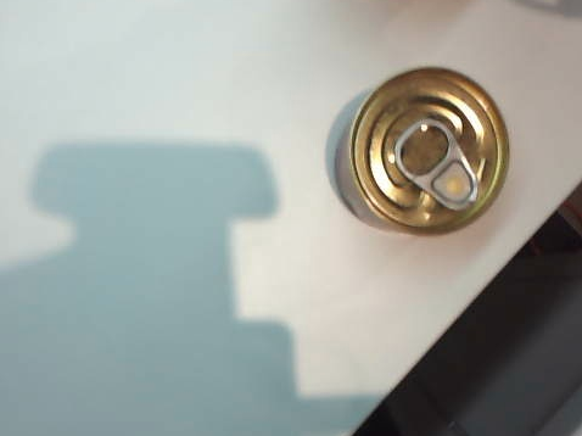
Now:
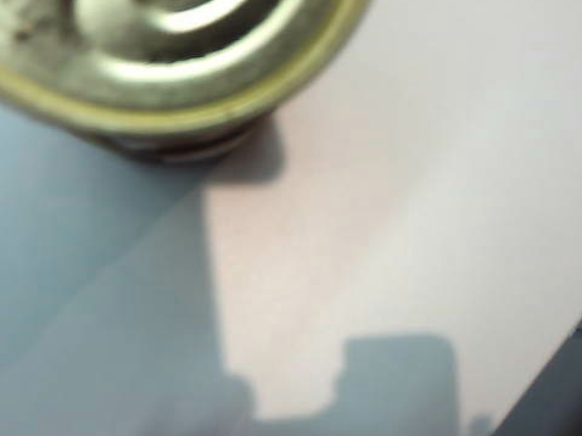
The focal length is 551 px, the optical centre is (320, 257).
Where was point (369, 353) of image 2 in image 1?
hidden
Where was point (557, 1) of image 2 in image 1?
out of view
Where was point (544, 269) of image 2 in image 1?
out of view
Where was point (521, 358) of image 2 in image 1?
out of view
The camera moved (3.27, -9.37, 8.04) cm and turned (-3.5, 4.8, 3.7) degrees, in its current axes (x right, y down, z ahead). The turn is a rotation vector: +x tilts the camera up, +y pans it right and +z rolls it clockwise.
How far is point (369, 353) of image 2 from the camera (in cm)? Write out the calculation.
In image 1: hidden, so can't triangulate
Depth by eye ≈ 14.2 cm
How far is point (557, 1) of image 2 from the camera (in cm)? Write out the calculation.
In image 1: out of view, so can't triangulate
Depth by eye ≈ 14.4 cm
